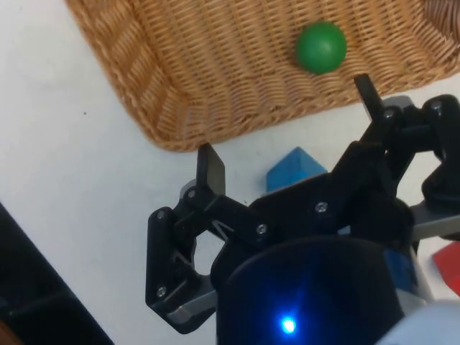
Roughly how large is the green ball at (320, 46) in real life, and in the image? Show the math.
Physical size ≈ 4.2 cm
Edge pixels: (299, 36), (343, 58)
Size in the image = √((343 − 299)² + (58 − 36)²) = 49 px
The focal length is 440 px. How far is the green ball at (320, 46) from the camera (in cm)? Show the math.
Depth = focal length × physical size ÷ size in the image = 440 × 4.2 ÷ 49 = 37.7 cm
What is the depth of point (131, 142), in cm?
48.0
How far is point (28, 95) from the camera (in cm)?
45.7
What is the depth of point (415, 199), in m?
0.493
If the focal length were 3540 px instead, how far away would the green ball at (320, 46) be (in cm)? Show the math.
Depth = focal length × physical size ÷ size in the image = 3540 × 4.2 ÷ 49 = 303.4 cm
